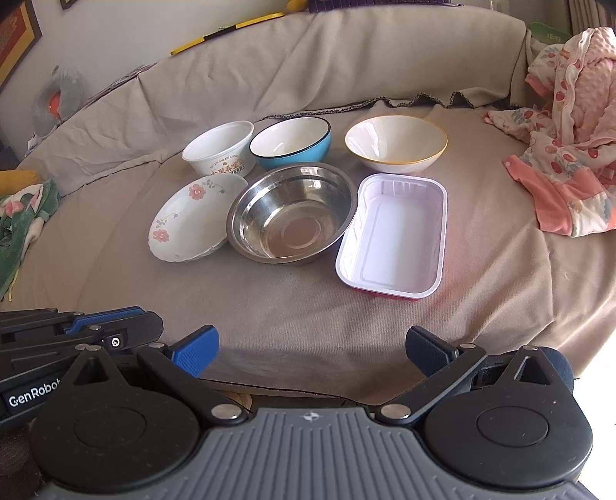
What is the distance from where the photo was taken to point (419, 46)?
0.516m

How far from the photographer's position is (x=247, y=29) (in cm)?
53.2

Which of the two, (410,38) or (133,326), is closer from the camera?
(133,326)

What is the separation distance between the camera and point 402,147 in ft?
1.367

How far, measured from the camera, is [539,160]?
35.5 cm

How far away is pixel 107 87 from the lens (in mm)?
665

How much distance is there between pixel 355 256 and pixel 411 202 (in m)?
0.119

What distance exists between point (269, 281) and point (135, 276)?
0.265 metres

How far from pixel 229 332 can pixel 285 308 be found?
0.079 metres

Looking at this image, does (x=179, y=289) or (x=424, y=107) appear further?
(x=424, y=107)

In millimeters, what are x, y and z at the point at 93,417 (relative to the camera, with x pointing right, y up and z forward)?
(-49, -36, 43)

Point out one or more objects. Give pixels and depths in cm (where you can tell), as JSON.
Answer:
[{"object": "steel bowl", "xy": [292, 211], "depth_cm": 41.8}, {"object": "white rectangular tray", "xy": [394, 234], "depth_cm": 35.8}, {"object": "green cloth", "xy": [23, 227]}, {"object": "white gold-rimmed bowl", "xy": [396, 143], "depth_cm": 42.0}, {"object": "floral plate", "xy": [192, 223], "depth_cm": 45.9}, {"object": "blue bowl", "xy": [290, 143], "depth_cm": 48.2}]

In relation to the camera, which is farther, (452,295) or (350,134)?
(350,134)

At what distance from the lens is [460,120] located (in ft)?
1.655

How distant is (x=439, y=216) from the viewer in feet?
1.120

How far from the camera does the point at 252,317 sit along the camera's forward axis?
34.4 centimetres

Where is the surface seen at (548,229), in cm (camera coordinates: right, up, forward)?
(33.1, 4.2, 29.7)

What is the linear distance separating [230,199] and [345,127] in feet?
0.958
